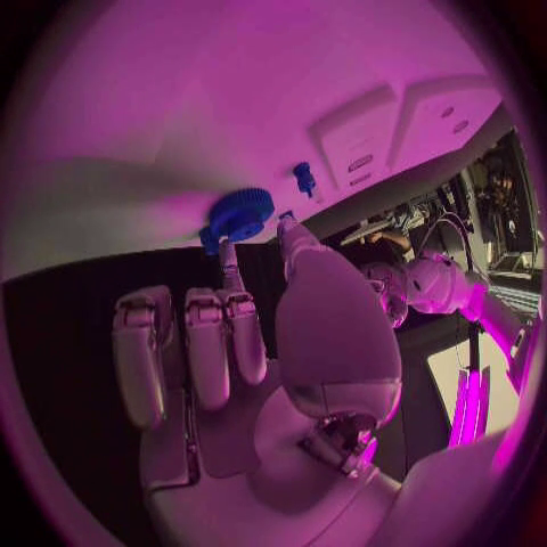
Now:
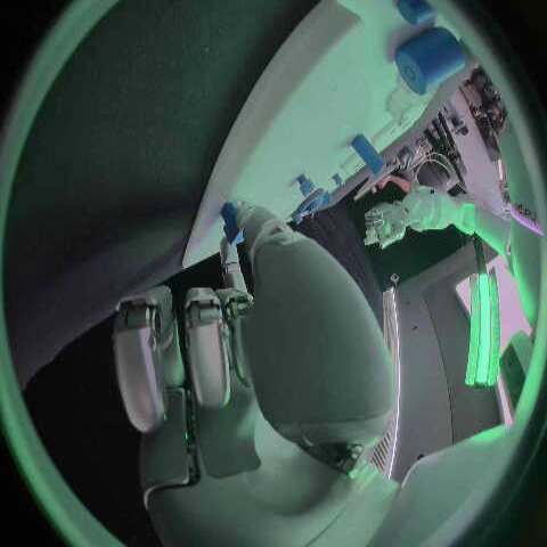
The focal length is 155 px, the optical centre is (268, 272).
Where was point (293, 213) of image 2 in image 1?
[202, 232]
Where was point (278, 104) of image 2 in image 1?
out of view
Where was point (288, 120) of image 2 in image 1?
out of view
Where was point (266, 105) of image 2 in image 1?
out of view
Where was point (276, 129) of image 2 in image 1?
out of view
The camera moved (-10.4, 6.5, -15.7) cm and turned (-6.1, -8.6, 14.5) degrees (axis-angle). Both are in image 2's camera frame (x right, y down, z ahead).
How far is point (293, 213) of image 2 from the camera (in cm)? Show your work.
Same point in image 1: (202, 232)
Lens distortion: too large to triangulate
Depth by eye ≈ 30.7 cm
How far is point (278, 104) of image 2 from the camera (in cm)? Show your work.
Same point in image 1: out of view, so can't triangulate
Depth by eye ≈ 5.2 cm
